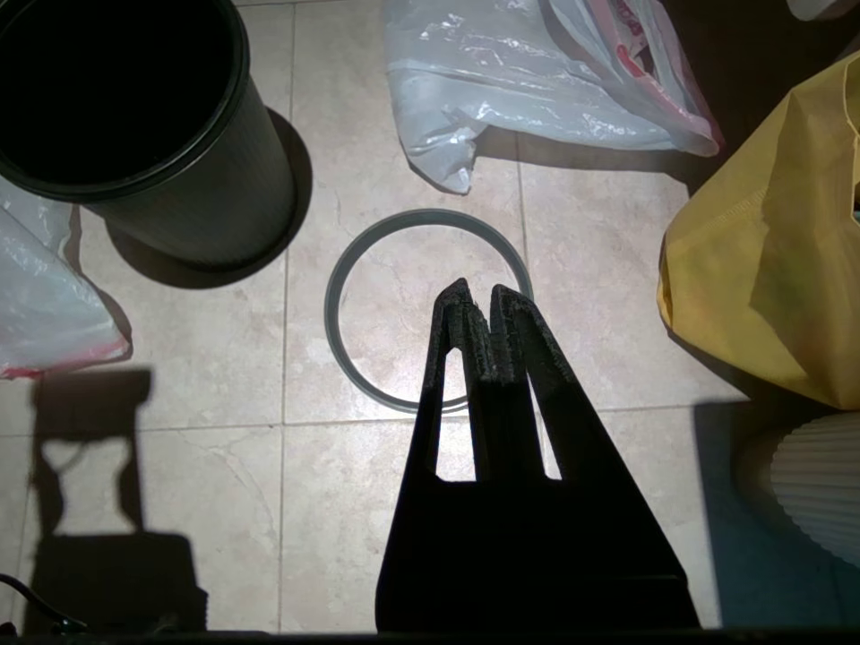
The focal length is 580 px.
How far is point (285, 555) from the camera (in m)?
0.65
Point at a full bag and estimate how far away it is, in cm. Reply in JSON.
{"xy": [512, 81], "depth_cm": 70.1}
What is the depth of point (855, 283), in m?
0.43
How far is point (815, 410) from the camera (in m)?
0.67
